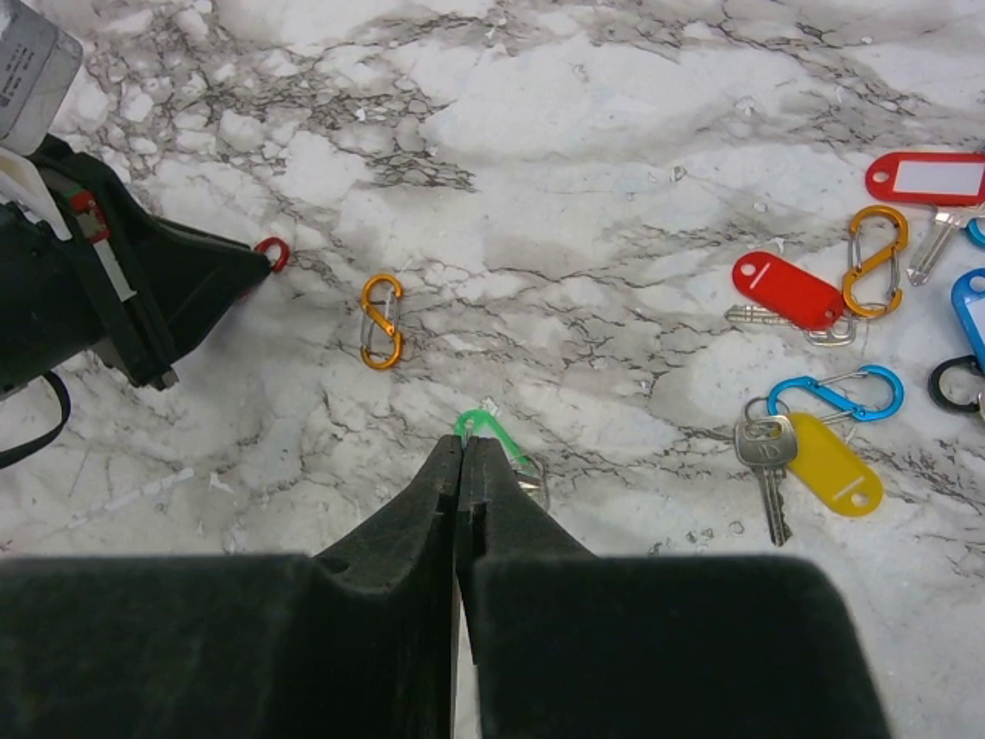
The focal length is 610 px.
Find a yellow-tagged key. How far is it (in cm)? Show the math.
Pixel: (825, 465)
Opposite edges: (796, 434), (872, 511)
Size in pixels = sqrt((872 - 796)^2 + (511 - 434)^2) = 108 px
True size: about 4.1 cm
Distance from the camera = focal length * true size / size in pixels = 610 * 4.1 / 108 = 23.2 cm
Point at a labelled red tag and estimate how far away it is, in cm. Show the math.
Pixel: (811, 304)
Opposite edges: (735, 263), (837, 318)
Size in pixels = sqrt((837 - 735)^2 + (318 - 263)^2) = 116 px
True size: about 4.8 cm
Distance from the camera = focal length * true size / size in pixels = 610 * 4.8 / 116 = 25.2 cm
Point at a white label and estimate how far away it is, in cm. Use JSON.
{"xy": [934, 177], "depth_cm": 25.4}
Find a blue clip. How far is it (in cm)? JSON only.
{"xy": [839, 401], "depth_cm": 24.7}
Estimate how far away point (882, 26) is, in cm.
27.8
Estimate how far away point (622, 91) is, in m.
0.308
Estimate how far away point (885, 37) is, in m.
0.277
